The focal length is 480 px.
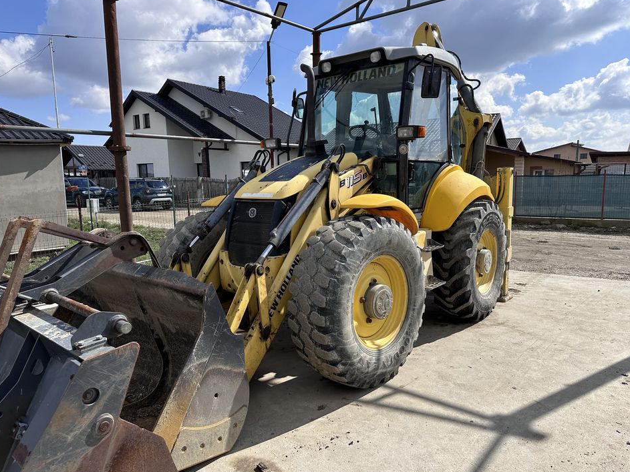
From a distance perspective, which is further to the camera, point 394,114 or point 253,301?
point 394,114

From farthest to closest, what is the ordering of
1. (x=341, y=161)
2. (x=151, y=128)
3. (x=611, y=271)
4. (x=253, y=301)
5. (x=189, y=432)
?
1. (x=151, y=128)
2. (x=611, y=271)
3. (x=341, y=161)
4. (x=253, y=301)
5. (x=189, y=432)

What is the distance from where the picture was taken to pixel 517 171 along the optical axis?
961 inches

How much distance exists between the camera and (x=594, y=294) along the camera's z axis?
6450 millimetres

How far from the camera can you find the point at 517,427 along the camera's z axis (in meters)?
3.22

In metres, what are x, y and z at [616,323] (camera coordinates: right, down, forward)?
(3.29, 0.95, 5.25)

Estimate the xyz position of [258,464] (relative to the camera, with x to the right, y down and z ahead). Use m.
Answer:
(-0.33, 1.35, 2.83)

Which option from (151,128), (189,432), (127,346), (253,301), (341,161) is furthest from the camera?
(151,128)

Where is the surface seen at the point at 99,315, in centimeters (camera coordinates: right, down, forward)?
(-96, 35, 215)

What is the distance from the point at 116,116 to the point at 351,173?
10.7ft

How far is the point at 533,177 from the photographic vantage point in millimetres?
15964

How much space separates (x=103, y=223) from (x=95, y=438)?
14598mm

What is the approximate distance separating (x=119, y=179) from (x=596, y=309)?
6041 millimetres

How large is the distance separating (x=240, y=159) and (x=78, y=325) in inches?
996

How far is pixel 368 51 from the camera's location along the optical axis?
15.2 ft

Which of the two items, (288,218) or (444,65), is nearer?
(288,218)

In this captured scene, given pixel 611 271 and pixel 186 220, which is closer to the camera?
pixel 186 220

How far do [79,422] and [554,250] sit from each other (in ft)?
34.4

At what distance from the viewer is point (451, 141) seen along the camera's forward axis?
17.8 ft

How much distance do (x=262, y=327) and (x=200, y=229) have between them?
4.96ft

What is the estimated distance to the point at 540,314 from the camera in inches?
224

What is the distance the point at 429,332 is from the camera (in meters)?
5.17

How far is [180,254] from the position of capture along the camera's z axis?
438 cm
